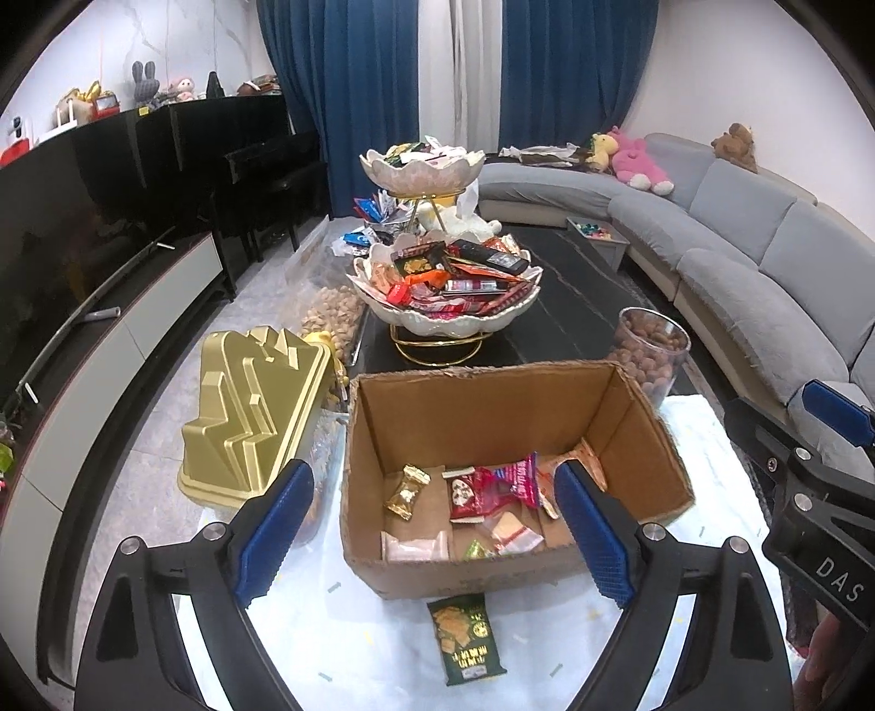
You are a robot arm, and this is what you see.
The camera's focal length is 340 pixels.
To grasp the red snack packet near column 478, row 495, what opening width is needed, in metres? 0.059 m
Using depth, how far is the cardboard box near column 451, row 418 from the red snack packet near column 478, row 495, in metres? 0.093 m
